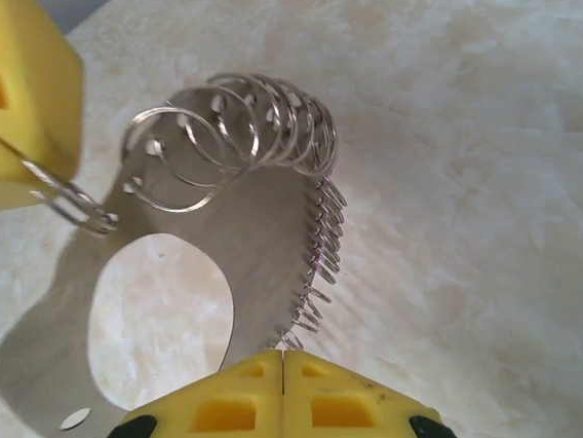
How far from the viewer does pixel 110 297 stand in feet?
1.050

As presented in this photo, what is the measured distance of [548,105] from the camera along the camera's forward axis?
290mm

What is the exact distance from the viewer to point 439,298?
0.812ft

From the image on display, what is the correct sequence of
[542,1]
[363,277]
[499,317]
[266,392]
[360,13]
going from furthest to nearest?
[360,13] > [542,1] > [363,277] > [499,317] > [266,392]

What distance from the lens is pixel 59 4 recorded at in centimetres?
58.7

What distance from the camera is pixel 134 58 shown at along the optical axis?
1.594 ft

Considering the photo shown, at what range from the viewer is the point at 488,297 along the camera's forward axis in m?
0.240

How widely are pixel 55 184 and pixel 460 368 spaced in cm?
22.5

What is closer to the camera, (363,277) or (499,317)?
(499,317)

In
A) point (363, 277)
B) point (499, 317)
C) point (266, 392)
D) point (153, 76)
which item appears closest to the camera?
point (266, 392)

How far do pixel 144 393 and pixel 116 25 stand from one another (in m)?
0.488

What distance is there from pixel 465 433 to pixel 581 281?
0.354 feet

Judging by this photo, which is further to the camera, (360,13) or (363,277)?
(360,13)

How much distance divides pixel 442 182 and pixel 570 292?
0.101 metres

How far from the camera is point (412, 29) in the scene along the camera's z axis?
1.209 ft

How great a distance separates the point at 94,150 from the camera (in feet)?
1.381

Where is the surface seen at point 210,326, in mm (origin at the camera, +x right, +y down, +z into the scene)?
(-57, 75, 282)

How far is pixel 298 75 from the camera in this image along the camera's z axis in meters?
0.383

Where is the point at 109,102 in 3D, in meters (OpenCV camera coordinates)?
(-0.209, -0.134, 0.456)

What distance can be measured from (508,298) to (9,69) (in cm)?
25.4

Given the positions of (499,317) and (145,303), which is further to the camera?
(145,303)

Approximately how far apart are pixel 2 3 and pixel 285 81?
33.0 cm

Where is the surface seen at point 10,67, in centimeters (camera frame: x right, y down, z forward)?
(-4.6, -2.5, 6.5)
